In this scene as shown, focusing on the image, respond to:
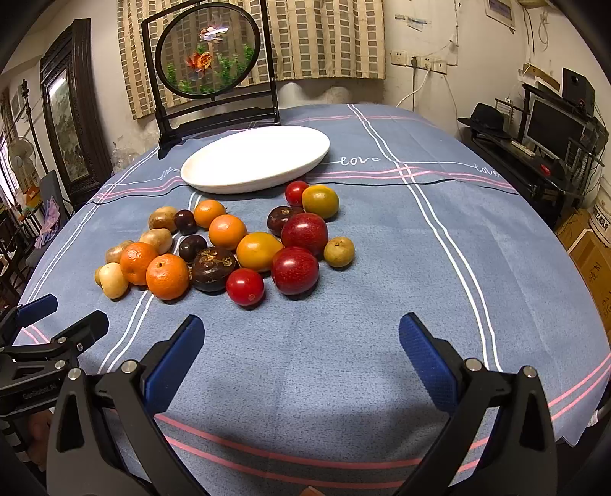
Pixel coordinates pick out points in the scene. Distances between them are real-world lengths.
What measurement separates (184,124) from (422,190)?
25.43 inches

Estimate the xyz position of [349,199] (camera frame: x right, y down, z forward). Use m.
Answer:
(0.057, -0.061, 0.281)

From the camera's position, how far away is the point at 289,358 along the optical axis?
0.485ft

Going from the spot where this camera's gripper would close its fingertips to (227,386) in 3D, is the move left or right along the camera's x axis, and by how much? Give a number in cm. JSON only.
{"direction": "left", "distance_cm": 5.1}

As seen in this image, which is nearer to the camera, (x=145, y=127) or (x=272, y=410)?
(x=272, y=410)

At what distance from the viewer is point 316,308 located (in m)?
0.179

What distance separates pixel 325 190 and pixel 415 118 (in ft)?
1.681

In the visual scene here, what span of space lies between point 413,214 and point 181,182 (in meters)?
0.352

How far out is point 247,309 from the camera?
183mm

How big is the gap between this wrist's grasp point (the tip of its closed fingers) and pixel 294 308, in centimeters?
5.2

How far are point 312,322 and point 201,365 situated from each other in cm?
9.0

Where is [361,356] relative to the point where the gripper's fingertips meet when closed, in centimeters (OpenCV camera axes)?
(3.9, 3.6, 1.5)

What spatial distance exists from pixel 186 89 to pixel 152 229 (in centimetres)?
49.2

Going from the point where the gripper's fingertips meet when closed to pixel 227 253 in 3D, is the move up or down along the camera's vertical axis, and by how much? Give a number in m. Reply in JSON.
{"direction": "up", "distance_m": 0.033}

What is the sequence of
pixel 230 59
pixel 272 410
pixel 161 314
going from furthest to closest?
pixel 230 59 → pixel 161 314 → pixel 272 410

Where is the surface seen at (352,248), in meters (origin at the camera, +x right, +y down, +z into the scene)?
(0.043, 0.000, 0.199)

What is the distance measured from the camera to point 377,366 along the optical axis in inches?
5.37

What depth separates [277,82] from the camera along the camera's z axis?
39.22 inches

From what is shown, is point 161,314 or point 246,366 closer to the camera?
point 246,366

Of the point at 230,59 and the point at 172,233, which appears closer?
the point at 172,233

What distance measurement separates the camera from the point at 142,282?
198mm

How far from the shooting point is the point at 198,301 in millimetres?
193

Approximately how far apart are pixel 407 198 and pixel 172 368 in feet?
0.974

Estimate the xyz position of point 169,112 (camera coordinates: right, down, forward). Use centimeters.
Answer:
(-78.9, -81.1, 105.8)

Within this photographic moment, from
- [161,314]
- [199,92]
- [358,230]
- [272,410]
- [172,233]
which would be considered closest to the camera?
[272,410]

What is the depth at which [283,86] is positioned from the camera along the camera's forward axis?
3.308 feet

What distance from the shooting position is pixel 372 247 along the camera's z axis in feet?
0.725
